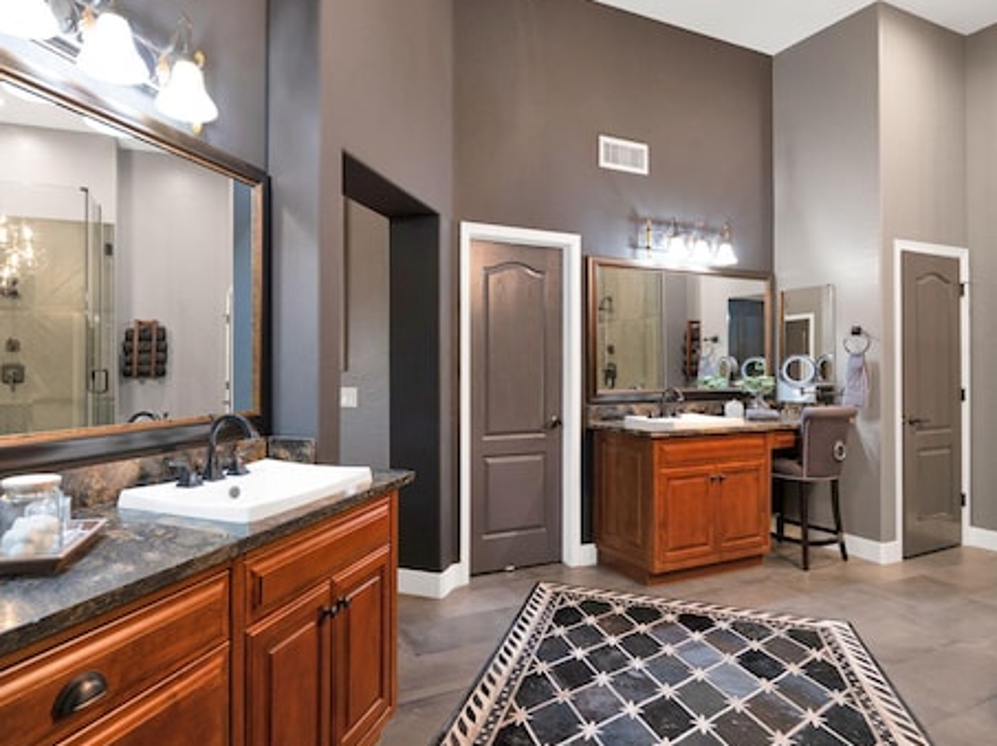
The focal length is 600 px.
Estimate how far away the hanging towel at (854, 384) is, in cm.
401.2
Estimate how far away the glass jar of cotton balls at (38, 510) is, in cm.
118.5
